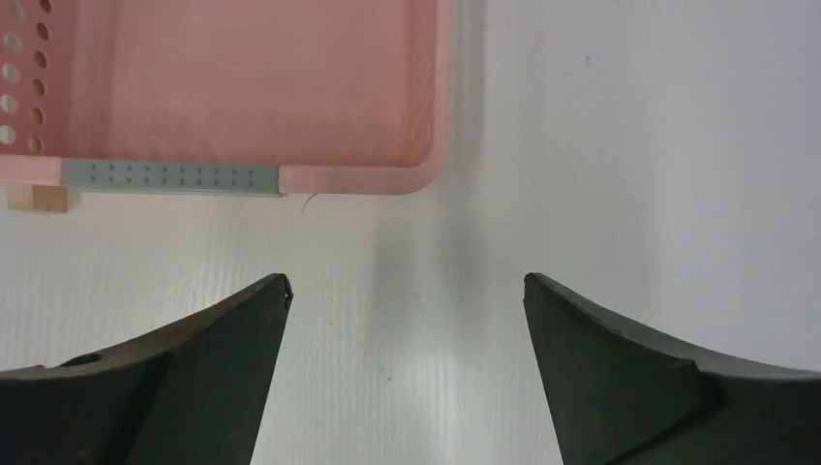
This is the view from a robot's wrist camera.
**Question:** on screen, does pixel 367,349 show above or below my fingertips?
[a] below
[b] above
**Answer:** a

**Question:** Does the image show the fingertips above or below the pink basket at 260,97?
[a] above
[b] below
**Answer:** b

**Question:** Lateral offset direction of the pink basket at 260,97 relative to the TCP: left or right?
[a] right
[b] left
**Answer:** b

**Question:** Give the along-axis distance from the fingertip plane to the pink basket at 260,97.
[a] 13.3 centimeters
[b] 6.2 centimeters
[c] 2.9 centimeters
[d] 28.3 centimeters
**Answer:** a

